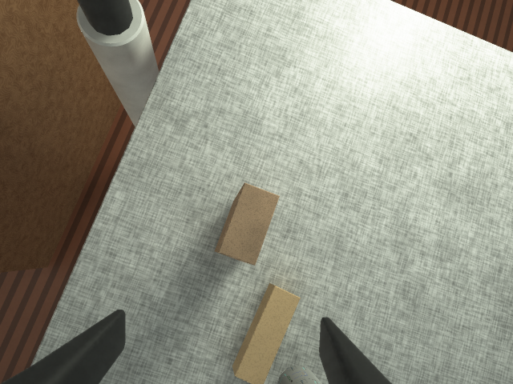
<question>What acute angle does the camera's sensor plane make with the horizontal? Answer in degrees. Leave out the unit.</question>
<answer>12</answer>
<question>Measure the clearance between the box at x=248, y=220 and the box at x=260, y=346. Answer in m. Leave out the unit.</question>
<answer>0.049</answer>
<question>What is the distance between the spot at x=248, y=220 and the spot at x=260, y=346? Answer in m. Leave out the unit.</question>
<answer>0.184</answer>
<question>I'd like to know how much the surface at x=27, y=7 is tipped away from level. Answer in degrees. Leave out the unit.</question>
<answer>90</answer>
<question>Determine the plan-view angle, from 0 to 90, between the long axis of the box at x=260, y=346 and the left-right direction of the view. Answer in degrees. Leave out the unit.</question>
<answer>65</answer>
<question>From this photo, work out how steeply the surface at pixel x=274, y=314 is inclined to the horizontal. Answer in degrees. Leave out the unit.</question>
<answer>0</answer>
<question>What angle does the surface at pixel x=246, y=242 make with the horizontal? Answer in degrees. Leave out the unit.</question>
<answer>0</answer>
